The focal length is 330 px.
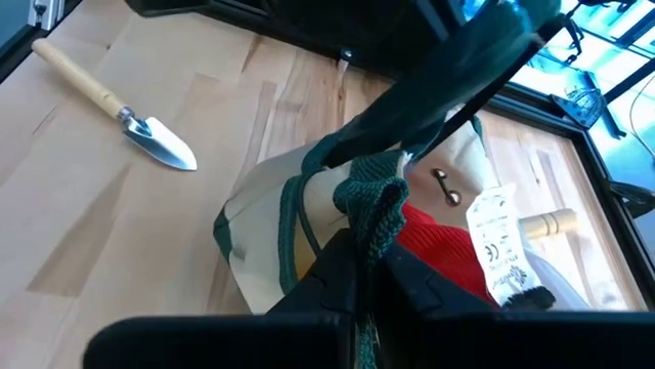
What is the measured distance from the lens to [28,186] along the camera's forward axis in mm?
251

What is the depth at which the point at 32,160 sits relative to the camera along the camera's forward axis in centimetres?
26.2

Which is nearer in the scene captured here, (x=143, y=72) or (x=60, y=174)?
(x=60, y=174)

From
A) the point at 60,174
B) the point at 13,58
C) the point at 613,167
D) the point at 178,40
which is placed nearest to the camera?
the point at 60,174

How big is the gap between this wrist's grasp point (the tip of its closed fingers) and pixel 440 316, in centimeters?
5.4

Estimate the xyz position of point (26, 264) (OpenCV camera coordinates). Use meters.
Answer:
(-0.211, 0.054, 0.225)

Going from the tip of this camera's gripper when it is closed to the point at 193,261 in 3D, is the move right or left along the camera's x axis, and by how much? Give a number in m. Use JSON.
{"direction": "left", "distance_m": 0.122}

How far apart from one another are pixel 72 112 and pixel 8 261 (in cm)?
13.8

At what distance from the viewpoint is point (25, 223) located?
0.24 metres

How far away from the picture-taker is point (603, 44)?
120.61 inches

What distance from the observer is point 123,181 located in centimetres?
27.7

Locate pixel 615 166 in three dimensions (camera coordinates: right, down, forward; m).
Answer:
(0.445, -0.030, 0.518)

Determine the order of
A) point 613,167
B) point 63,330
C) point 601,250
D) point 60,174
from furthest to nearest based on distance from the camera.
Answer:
point 613,167, point 601,250, point 60,174, point 63,330

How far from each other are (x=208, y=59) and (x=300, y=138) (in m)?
0.14

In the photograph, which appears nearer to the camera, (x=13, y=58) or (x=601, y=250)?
(x=13, y=58)

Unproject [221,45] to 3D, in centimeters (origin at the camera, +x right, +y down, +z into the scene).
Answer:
(-13.8, -17.1, 40.5)

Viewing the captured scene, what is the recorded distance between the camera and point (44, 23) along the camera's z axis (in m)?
0.33

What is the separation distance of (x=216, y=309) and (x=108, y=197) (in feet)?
0.41

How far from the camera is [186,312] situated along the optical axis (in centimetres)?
24.2

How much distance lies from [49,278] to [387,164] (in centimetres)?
25.6

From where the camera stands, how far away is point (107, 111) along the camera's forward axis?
0.981 feet

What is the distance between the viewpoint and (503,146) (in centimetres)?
49.1

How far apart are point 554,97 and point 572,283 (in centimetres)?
35.6

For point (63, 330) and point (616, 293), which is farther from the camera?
point (616, 293)

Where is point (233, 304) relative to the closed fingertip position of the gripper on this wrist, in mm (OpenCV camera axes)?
(-88, 74, 146)

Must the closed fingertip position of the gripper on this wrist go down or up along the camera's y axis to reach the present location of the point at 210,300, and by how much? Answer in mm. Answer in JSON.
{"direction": "down", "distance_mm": 69}

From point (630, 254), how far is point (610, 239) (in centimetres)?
2.8
